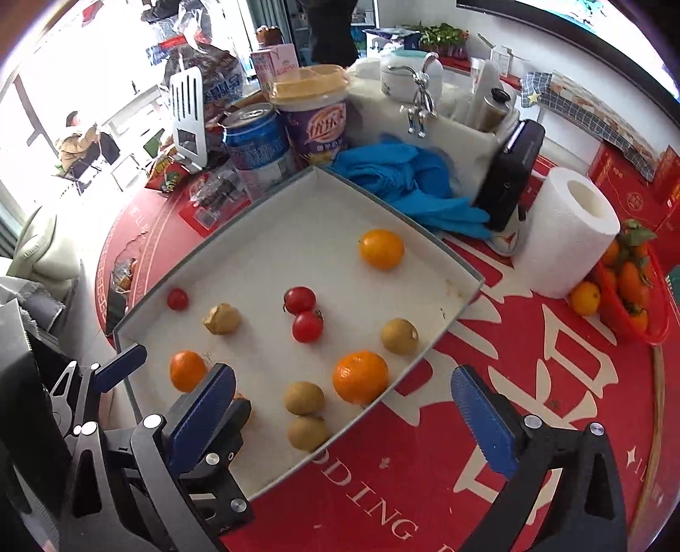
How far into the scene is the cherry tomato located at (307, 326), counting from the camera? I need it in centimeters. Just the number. 18.7
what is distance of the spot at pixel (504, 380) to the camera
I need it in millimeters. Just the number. 173
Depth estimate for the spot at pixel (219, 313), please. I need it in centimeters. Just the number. 19.7
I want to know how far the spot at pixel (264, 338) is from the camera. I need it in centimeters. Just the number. 20.9
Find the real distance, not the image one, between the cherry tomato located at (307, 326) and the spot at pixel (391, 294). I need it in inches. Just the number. 3.0
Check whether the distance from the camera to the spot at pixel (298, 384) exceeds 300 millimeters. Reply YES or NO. NO
